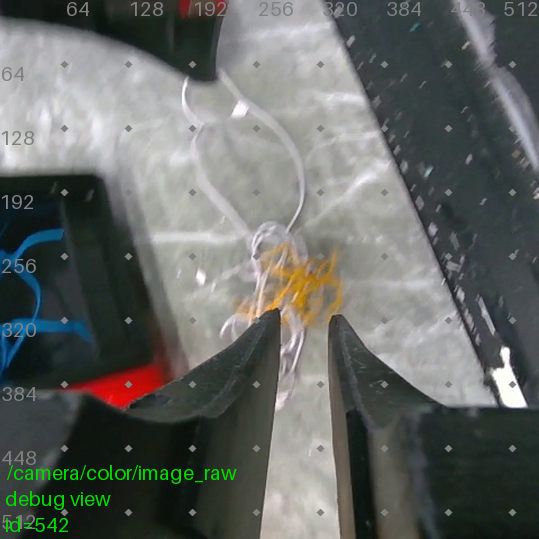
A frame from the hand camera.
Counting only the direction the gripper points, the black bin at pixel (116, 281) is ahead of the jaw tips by three inches.
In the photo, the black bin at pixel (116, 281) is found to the left of the gripper.
